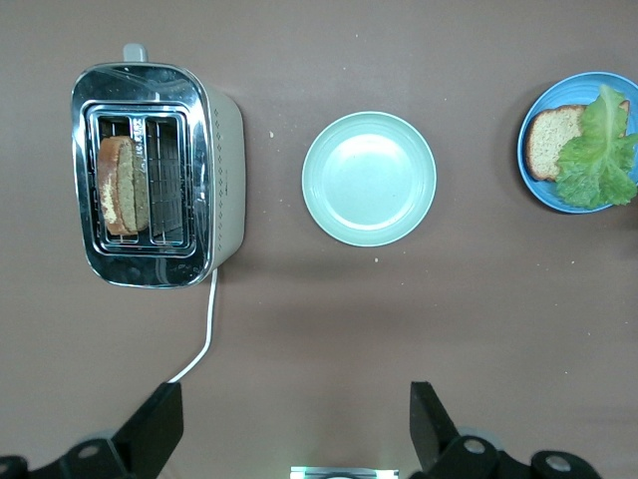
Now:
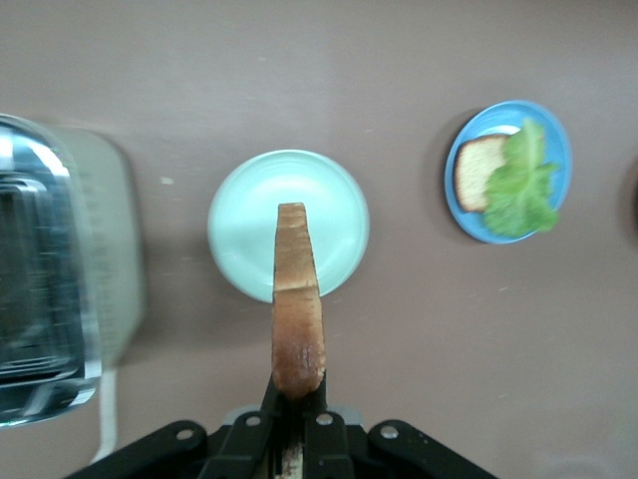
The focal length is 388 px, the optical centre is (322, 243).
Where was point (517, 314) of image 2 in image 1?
[587, 290]
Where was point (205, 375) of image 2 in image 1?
[286, 302]
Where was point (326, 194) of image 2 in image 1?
[402, 153]
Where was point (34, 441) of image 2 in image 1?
[157, 332]
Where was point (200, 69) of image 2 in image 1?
[306, 44]
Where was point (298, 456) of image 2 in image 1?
moved
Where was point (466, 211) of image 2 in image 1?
[536, 178]
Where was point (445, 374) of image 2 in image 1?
[504, 338]
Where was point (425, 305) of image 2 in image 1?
[488, 267]
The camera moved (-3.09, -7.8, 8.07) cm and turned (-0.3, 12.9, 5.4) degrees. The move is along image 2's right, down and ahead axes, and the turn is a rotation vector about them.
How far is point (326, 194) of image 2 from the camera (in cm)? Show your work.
Same point in image 1: (402, 153)
Lens distortion: small
Without the rotation = (402, 153) rotated by (0.3, -12.9, -5.4) degrees = (305, 150)
Disparity in y = 150 - 194 = -44 px
Pixels from centre = 150 - 243 = -93 px
Depth = (focal length × move down - pixels from centre × move ahead) / disparity = (388 × (-7.8) - (-93) × 8.07) / (-44) = (-3026.4 - (-750.51)) / (-44) = -2275.89 / (-44) = 51.7 cm
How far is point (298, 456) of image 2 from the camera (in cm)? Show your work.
Same point in image 1: it moved, so can't triangulate
Estimated depth ≈ 13.3 cm
